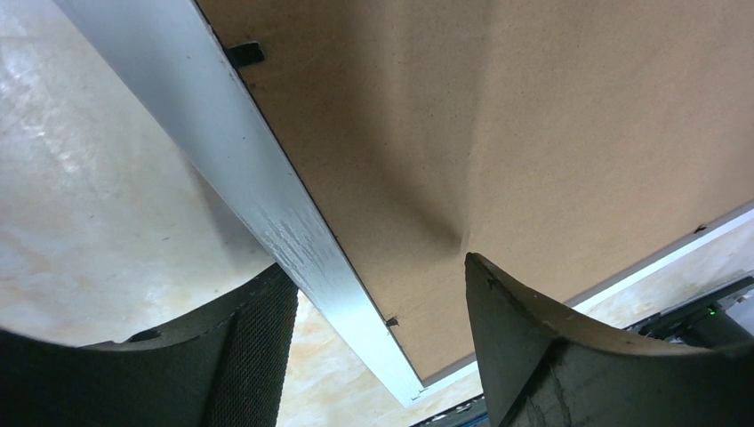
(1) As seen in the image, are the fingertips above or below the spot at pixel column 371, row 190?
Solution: below
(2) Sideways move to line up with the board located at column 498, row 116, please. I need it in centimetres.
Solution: 3.7 cm right
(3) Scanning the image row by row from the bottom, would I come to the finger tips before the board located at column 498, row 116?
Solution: yes
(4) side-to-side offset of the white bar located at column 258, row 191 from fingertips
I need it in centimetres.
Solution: 3.4 cm left
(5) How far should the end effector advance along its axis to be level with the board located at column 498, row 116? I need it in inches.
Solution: 0.8 in
